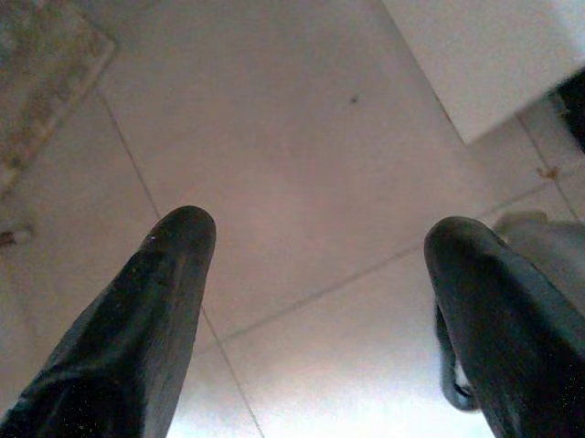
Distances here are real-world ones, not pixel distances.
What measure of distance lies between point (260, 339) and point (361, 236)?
0.24m

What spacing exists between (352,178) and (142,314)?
0.56 metres

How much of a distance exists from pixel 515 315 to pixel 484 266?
1.3 centimetres

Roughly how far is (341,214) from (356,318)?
16.8 cm

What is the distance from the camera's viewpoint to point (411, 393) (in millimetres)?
580

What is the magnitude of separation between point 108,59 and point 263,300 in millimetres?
528

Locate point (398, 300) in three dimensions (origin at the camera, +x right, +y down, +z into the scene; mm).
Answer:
(162, 129, 584)

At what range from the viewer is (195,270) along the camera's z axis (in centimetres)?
8.3

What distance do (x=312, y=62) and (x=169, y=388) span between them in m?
0.62

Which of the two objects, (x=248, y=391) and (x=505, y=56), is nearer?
(x=505, y=56)

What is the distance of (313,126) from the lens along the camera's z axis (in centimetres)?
61.4

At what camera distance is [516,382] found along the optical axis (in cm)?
6.4

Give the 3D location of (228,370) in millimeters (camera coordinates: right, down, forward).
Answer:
(-115, 260, 631)

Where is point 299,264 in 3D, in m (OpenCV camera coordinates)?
(0.006, 0.075, 0.612)

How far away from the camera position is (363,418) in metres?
0.59

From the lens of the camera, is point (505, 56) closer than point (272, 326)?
Yes

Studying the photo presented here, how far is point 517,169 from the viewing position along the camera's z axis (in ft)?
1.84

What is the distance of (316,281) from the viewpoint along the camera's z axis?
0.61 meters

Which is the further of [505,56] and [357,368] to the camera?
[357,368]

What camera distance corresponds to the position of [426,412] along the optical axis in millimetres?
576

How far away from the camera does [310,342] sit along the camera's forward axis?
0.61 m
